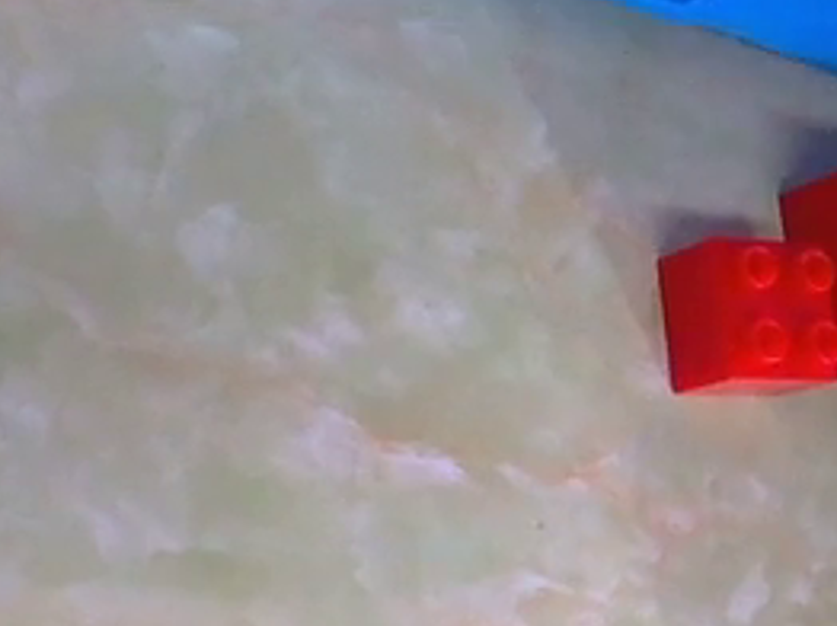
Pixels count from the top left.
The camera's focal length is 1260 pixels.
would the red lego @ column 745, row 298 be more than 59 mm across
no
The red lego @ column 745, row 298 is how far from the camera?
Roughly 267 mm.
